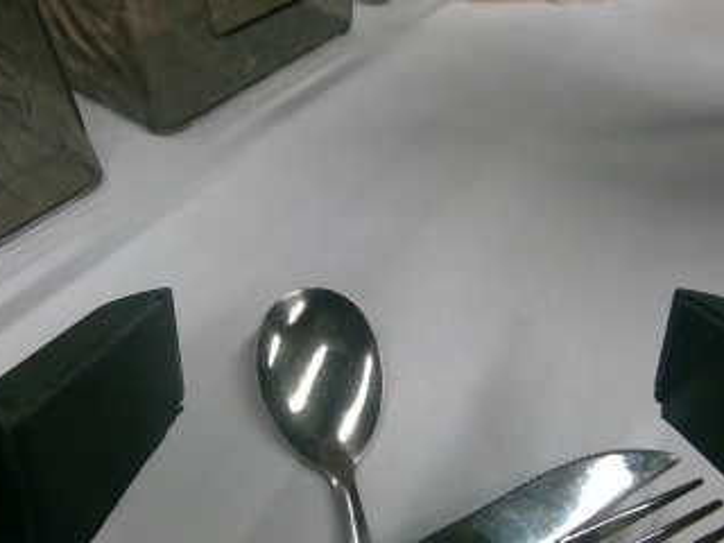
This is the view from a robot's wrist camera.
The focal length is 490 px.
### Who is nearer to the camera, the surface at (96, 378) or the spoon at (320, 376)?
The surface at (96, 378).

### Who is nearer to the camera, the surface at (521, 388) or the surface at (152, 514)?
The surface at (152, 514).

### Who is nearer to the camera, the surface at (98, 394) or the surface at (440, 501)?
The surface at (98, 394).

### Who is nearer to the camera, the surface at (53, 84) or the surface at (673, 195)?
The surface at (53, 84).

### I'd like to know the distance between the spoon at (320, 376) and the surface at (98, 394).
2.9 in.

